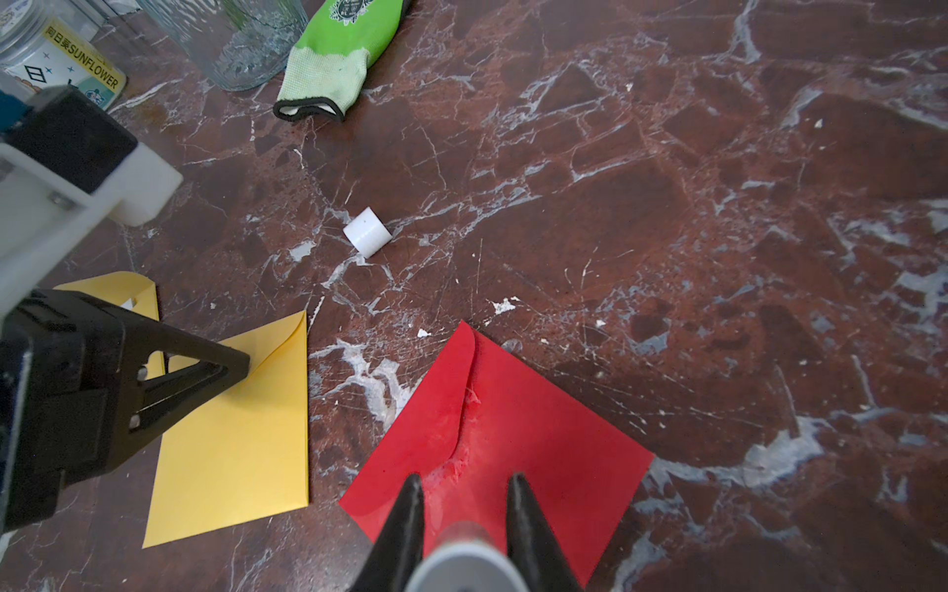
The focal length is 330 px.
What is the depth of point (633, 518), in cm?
14.4
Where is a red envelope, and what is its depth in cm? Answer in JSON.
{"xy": [539, 435], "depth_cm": 16.2}
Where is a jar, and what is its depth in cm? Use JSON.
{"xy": [77, 72], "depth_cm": 38.4}
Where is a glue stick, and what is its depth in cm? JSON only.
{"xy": [465, 561], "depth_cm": 6.7}
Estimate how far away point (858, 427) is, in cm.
13.6
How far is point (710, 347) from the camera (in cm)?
16.0
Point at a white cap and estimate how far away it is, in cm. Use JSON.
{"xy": [369, 233], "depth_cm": 21.2}
